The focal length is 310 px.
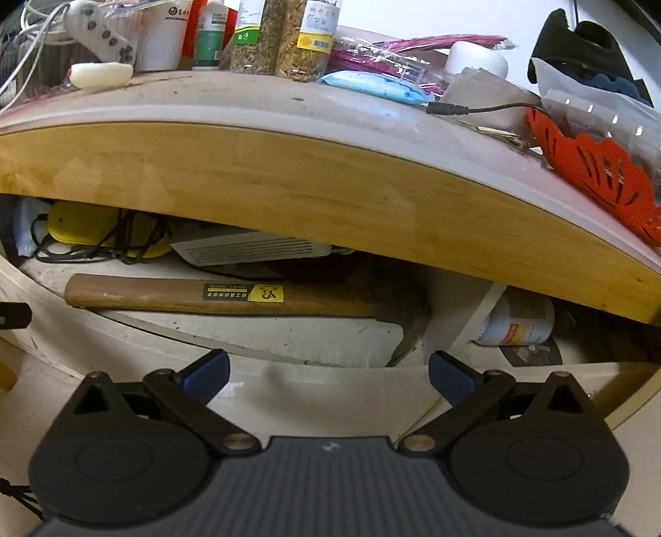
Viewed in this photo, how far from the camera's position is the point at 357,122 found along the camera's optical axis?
0.385 ft

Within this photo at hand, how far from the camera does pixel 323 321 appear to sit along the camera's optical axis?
254 millimetres

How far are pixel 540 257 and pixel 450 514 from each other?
143 mm

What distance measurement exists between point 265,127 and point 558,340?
372 mm

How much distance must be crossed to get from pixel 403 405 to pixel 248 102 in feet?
0.733

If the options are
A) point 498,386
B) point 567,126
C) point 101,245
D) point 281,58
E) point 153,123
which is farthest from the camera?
point 281,58

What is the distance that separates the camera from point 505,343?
0.250 m

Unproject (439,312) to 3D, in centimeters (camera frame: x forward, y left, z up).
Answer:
(23.5, -8.8, -2.5)

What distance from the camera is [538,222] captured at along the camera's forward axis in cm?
12.0

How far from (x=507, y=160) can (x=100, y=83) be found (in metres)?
0.279

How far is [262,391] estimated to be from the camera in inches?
8.27

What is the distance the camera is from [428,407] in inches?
8.67

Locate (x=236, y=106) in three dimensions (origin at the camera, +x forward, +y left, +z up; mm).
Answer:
(106, 38, 70)

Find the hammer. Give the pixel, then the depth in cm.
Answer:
(198, 295), 22.1 cm

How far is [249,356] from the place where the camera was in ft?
0.722

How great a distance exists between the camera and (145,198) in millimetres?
128

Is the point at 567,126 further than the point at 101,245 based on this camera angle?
No

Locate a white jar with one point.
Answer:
[520, 318]

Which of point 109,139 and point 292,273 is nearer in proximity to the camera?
point 109,139

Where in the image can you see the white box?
[256,247]

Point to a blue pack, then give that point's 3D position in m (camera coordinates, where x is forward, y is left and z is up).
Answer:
(372, 86), at (0.257, -0.041, 0.191)
